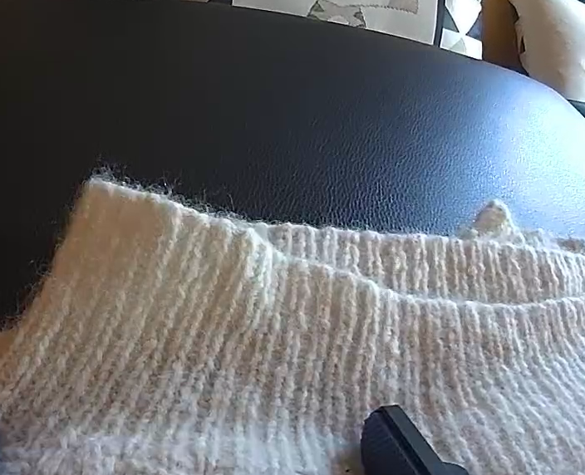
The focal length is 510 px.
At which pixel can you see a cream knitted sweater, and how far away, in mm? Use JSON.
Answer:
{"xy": [264, 466], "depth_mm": 103}

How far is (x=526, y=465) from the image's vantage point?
11.2 centimetres

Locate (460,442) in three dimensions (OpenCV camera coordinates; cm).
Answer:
(4.4, 4.9, 11.6)

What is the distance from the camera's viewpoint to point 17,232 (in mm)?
164

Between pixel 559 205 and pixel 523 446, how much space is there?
7.30 inches

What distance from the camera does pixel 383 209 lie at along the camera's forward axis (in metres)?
0.218

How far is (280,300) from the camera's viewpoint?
0.131 m

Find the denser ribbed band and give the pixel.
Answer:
[223, 283]

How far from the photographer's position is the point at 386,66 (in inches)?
12.82

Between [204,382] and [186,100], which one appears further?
[186,100]

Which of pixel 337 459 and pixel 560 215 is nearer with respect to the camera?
pixel 337 459

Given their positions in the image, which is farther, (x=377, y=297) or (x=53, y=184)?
(x=53, y=184)

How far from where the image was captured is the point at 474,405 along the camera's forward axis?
4.93 inches

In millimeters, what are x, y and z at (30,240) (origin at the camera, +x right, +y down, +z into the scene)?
(-92, 0, 163)

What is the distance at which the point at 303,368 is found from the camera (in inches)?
4.81

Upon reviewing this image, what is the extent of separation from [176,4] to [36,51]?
0.379 ft

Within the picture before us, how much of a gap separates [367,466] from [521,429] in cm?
4.8

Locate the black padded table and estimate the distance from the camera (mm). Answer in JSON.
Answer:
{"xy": [15, 117], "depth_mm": 211}

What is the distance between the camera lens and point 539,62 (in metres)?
0.781

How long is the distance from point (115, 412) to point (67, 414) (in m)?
0.011
